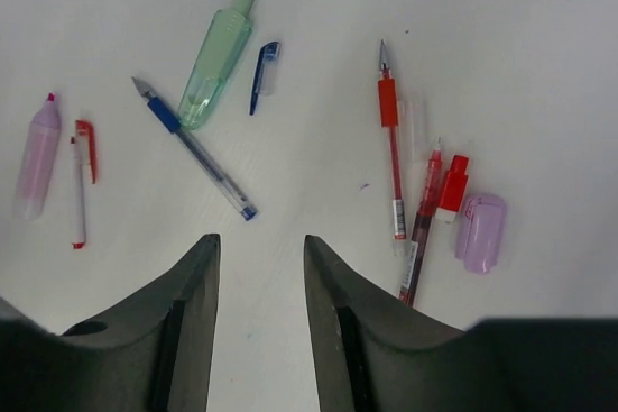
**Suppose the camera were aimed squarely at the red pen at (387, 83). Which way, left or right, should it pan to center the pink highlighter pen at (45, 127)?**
left

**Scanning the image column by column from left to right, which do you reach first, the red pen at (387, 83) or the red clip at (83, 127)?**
the red clip

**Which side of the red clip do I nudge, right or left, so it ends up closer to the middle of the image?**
left

